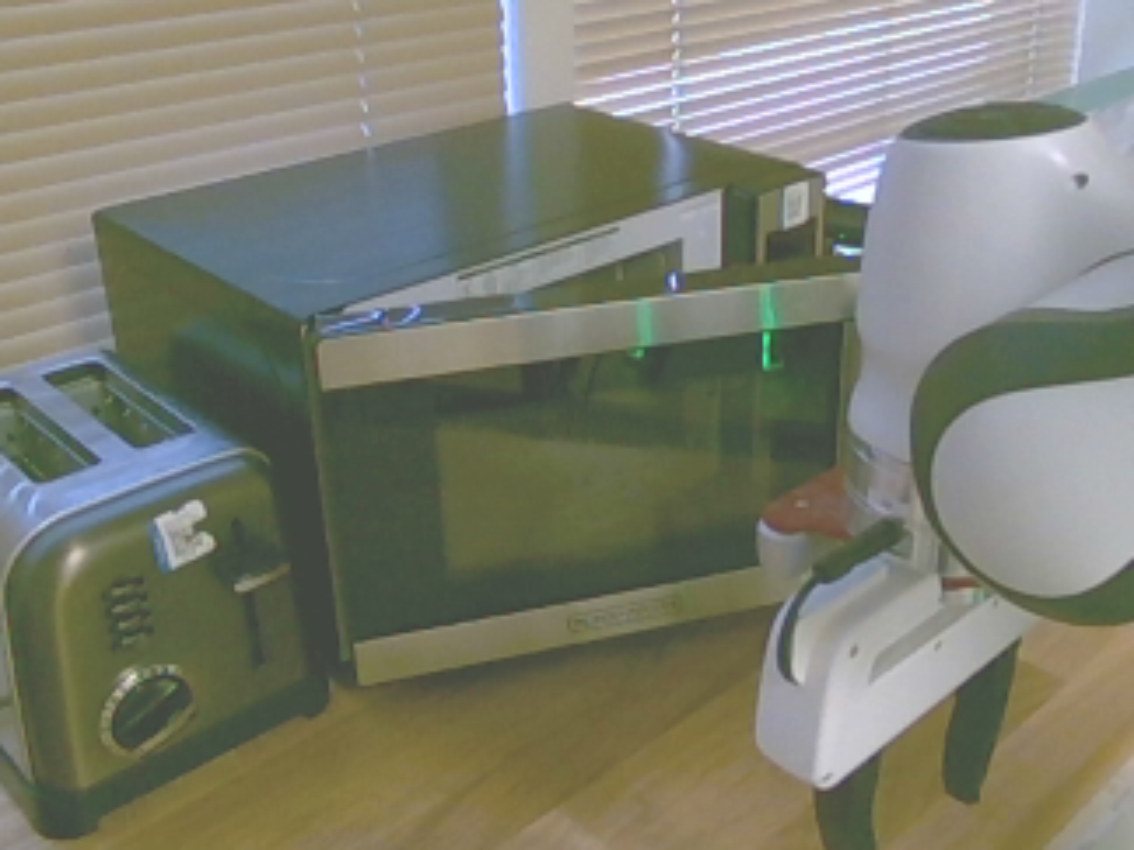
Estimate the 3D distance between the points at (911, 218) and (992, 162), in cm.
3.6
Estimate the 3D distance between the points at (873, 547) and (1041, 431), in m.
0.156
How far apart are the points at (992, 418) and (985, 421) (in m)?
0.003
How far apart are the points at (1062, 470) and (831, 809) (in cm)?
27.0
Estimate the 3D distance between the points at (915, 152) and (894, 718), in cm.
23.1
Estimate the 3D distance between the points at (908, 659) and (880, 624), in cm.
3.6
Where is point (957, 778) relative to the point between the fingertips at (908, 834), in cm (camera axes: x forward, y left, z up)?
2.3, -2.8, 2.0
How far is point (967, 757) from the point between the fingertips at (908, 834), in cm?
4.7
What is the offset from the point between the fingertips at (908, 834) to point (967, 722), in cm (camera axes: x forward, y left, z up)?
0.7, -3.0, 5.1
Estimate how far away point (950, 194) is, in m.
0.492
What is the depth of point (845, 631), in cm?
52.3
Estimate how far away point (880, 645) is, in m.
0.546
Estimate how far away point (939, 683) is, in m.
0.588
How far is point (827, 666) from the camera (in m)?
0.523
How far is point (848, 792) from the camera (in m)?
0.587
